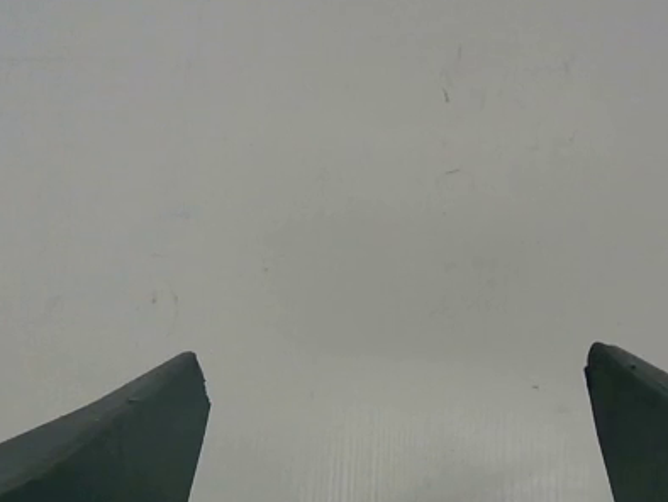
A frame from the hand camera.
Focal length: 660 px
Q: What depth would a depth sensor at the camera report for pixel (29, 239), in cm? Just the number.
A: 53.0
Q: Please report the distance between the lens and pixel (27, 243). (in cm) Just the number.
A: 53.0
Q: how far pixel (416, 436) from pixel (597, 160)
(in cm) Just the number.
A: 24.7
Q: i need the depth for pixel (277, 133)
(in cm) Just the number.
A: 53.4
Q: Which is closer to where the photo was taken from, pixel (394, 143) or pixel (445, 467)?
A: pixel (445, 467)
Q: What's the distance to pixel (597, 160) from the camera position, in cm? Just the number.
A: 48.7
